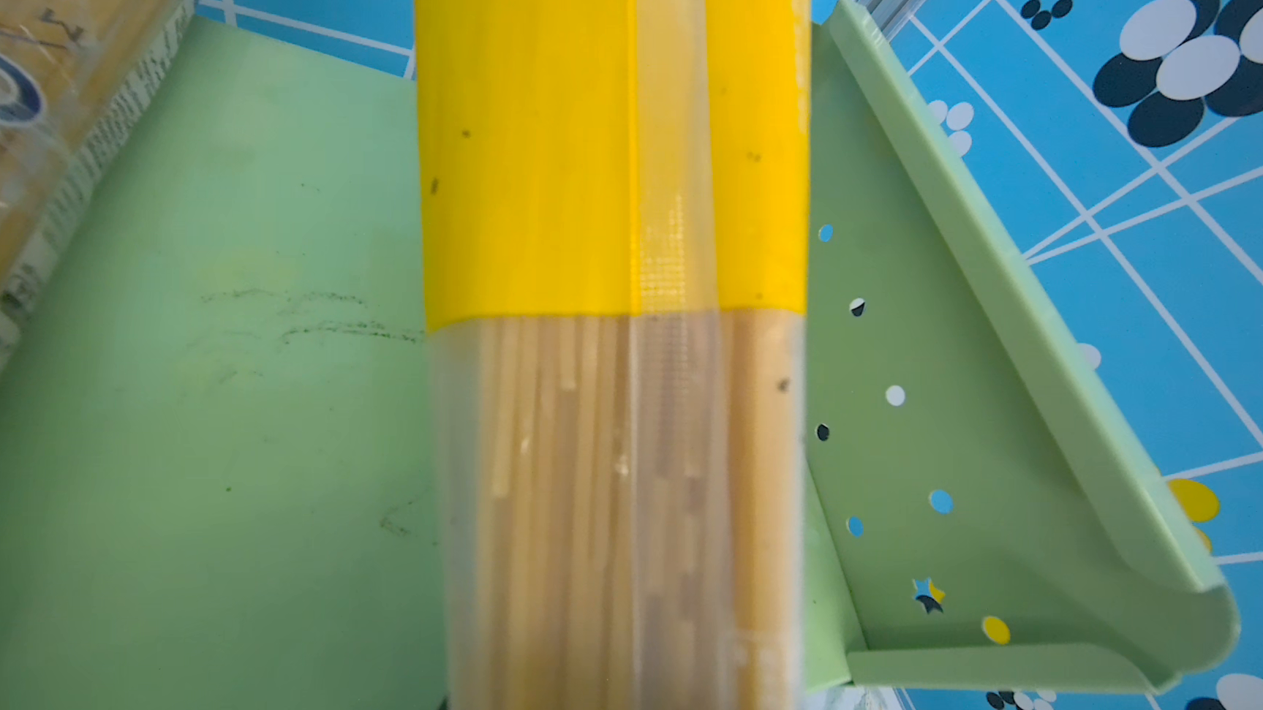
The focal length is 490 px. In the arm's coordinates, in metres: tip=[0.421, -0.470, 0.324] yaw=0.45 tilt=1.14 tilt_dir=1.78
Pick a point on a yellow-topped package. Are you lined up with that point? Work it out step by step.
Yellow-topped package: at (609, 245)
Spot straight below the gripper: (561, 643)
Gap right in the image: about -0.029 m, after correcting for the viewing angle (in raw pixels, the point is right of the landing spot)
Gap up in the image: about 0.033 m
Image right, in the arm's axes = (cos(yaw), sin(yaw)) = (cos(0.45), sin(0.45)) = (0.900, 0.435)
Image up, in the arm's axes = (-sin(yaw), cos(yaw)) = (-0.435, 0.900)
Move = gap right * image right + gap up * image up = -0.029 * (0.900, 0.435) + 0.033 * (-0.435, 0.900) = (-0.040, 0.017) m
New position = tip + move = (0.421, -0.470) + (-0.040, 0.017) = (0.381, -0.453) m
Length of the move = sqrt((-0.040)^2 + 0.017^2) = 0.043 m
Lined up (within 0.02 m)? 0.043 >= 0.02, so no
